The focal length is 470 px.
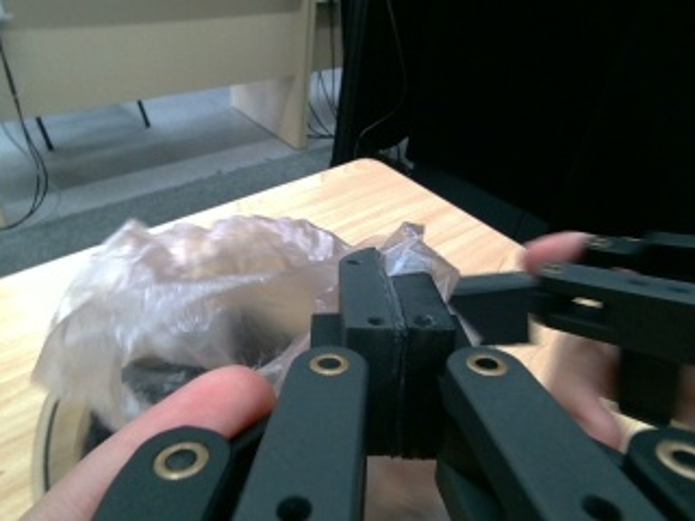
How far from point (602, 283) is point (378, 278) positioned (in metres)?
0.072

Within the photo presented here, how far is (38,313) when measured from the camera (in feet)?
1.240

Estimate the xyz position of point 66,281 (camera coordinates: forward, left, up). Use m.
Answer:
(0.410, 0.249, -0.018)

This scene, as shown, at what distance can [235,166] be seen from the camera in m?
1.894

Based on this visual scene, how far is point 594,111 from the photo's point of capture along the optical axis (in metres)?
0.999

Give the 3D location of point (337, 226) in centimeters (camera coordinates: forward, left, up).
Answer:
(52.6, 1.1, 3.7)

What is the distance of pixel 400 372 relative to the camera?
0.080 m

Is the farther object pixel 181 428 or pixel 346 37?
pixel 346 37

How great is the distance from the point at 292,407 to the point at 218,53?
1.764 meters

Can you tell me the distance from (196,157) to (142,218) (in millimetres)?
460

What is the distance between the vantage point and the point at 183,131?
6.820 ft

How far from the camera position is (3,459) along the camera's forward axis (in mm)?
287

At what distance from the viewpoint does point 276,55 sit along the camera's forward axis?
1770mm

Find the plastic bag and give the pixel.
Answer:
(192, 272)

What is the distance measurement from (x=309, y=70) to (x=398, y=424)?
1.965 meters

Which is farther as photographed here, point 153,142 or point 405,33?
point 153,142

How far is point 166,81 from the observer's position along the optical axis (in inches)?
60.48

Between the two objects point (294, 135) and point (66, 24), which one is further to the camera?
point (294, 135)
